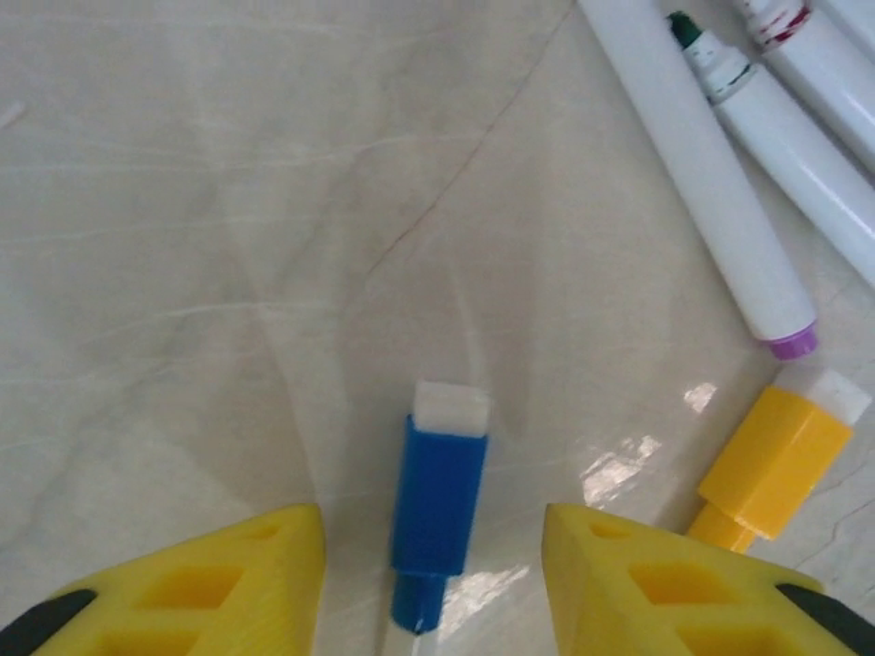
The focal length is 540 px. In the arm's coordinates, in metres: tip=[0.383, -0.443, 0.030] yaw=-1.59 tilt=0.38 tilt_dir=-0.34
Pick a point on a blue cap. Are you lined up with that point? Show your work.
Blue cap: at (438, 510)
Where the gripper would land: (434, 532)
Error right in the picture ≈ 0.000 m
Error up in the picture ≈ 0.007 m
Picture right, in the arm's axes = (cos(yaw), sin(yaw)) = (cos(-1.59), sin(-1.59)) = (-0.019, -1.000)
Picture up, in the arm's axes = (-sin(yaw), cos(yaw)) = (1.000, -0.019)
Move = error right · picture right + error up · picture up = 0.000 · (-0.019, -1.000) + 0.007 · (1.000, -0.019) = (0.007, 0.000) m
Target = tip + move = (0.383, -0.443) + (0.007, 0.000) = (0.390, -0.443) m
Length of the move = √(0.007² + 0.000²) = 0.007 m
Lined up (within 0.02 m)? 0.007 < 0.02, so yes
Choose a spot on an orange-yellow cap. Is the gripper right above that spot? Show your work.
Orange-yellow cap: at (773, 466)
Where the gripper would land: (434, 532)
Error right in the picture ≈ 0.059 m
Error up in the picture ≈ 0.011 m
Picture right, in the arm's axes = (cos(yaw), sin(yaw)) = (cos(-1.59), sin(-1.59)) = (-0.019, -1.000)
Picture up, in the arm's axes = (-sin(yaw), cos(yaw)) = (1.000, -0.019)
Move = error right · picture right + error up · picture up = 0.059 · (-0.019, -1.000) + 0.011 · (1.000, -0.019) = (0.010, -0.059) m
Target = tip + move = (0.383, -0.443) + (0.010, -0.059) = (0.393, -0.502) m
Length of the move = √(0.010² + (-0.059)²) = 0.060 m
Lined up (within 0.02 m)? 0.060 ≥ 0.02, so no
